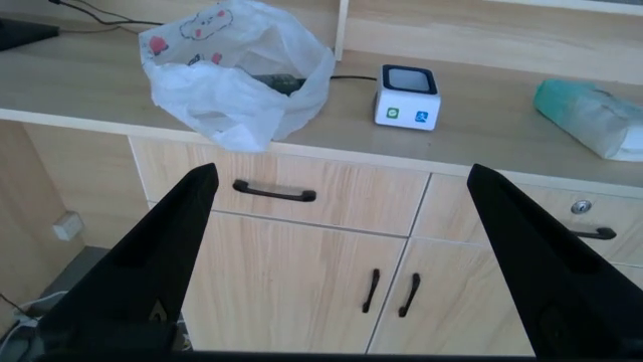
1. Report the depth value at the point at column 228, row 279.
658 mm
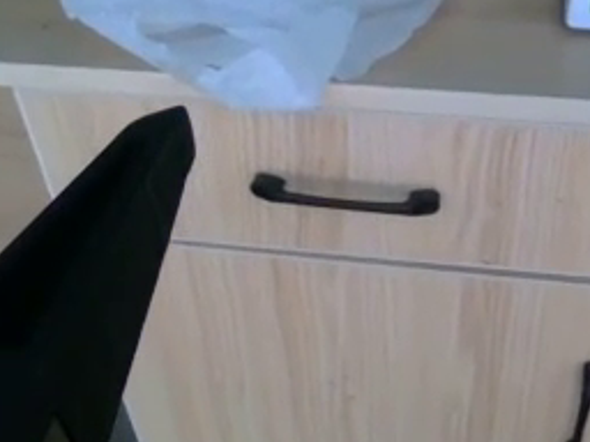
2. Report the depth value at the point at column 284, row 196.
508 mm
